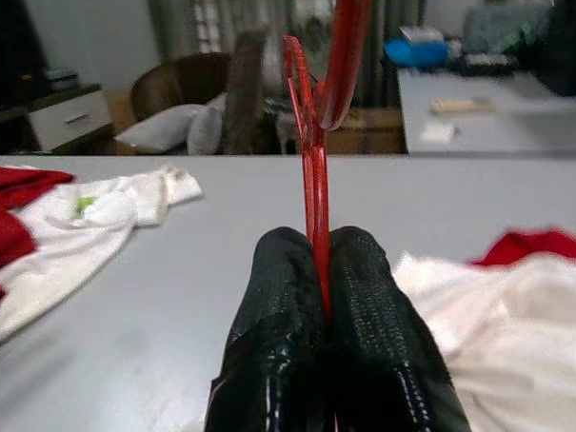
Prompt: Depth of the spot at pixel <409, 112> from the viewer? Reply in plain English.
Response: Close to 837 millimeters.

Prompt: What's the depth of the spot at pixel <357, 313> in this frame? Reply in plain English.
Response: Estimated at 63 millimeters.

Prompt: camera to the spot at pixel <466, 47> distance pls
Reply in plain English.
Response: I'd say 1181 millimeters.

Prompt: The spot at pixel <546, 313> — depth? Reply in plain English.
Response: That's 241 millimeters.

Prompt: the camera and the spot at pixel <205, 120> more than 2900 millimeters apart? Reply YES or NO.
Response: NO

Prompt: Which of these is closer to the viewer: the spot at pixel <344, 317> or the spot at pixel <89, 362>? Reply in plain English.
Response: That's the spot at pixel <344, 317>.

